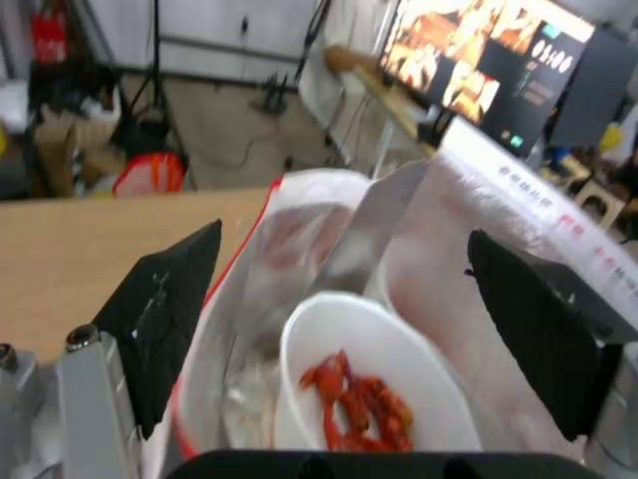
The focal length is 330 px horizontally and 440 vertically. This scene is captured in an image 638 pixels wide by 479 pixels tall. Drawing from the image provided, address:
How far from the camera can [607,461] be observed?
0.070m

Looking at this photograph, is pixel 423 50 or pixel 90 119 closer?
pixel 423 50

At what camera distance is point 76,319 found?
427 millimetres

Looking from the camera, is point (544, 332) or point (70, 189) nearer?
point (544, 332)

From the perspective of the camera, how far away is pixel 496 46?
3.700 feet

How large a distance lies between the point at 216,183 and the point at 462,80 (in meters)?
1.436

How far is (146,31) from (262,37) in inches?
35.93

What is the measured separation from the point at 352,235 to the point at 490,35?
1097 millimetres

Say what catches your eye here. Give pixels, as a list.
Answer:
- white round bowl (371, 369)

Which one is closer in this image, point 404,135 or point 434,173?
point 434,173

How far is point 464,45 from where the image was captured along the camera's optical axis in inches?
45.69

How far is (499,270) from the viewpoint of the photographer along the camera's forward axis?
103mm

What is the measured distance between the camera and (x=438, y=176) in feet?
1.170

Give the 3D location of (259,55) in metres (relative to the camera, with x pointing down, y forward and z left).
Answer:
(-1.189, 2.789, 0.515)

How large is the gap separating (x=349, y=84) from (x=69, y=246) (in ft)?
4.681

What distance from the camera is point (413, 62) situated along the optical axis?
3.997 ft

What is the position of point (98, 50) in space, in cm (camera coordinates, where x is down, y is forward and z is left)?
(-98.3, 222.4, 153.5)

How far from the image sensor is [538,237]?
0.313 m
